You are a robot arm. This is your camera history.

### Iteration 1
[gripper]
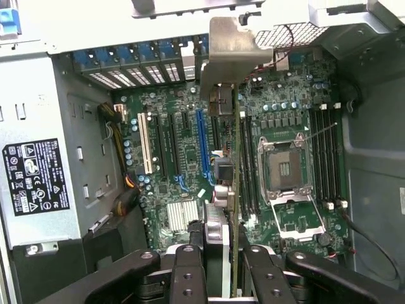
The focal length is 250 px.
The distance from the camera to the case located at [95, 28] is 20.5cm.
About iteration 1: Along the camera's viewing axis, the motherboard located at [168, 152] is 36.1cm out.

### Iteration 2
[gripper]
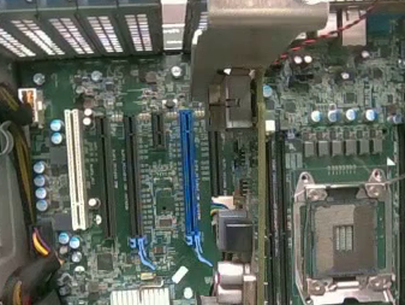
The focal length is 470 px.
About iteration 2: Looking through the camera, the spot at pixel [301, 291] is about 35.2cm away.
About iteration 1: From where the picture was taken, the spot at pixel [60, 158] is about 21.8cm away.

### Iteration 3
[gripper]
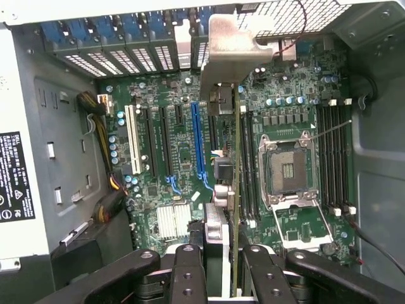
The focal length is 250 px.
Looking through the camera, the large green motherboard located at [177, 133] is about 32.1cm away.

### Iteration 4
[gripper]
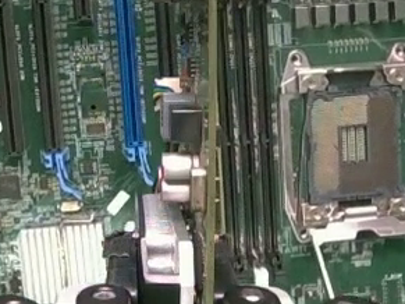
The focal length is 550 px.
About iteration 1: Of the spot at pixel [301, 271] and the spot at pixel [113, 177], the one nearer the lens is the spot at pixel [301, 271].

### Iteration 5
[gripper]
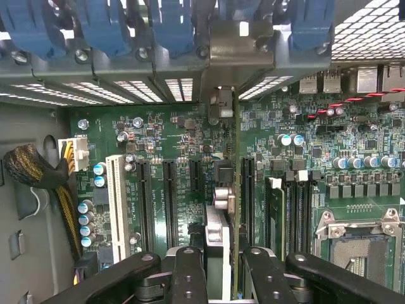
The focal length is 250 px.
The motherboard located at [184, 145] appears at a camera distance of 19.4cm.
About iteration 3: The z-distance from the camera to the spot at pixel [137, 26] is 19.7cm.

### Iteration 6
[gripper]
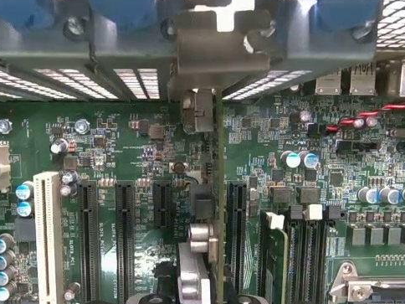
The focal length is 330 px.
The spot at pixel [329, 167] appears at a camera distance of 19.0cm.
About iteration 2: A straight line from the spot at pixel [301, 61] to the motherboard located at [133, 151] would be 13.7cm long.
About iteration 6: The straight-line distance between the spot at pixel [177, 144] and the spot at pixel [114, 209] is 5.0cm.
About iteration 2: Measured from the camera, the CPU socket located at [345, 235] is 35.6cm away.
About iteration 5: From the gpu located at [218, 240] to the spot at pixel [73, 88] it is 9.8cm.
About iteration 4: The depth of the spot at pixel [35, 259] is 28.1cm.
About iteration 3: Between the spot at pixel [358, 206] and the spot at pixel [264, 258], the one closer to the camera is the spot at pixel [264, 258].
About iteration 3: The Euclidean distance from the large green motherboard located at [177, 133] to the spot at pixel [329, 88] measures 20.8cm.
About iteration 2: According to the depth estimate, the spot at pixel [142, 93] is 35.2cm from the camera.
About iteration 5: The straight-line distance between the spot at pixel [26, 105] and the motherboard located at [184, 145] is 10.6cm.
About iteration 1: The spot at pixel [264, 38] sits 27.5cm from the camera.
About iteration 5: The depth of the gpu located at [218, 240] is 12.2cm.
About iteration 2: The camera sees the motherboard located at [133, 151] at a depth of 34.8cm.
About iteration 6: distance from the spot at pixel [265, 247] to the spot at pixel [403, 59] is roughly 11.4cm
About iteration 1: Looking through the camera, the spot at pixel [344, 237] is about 37.7cm away.
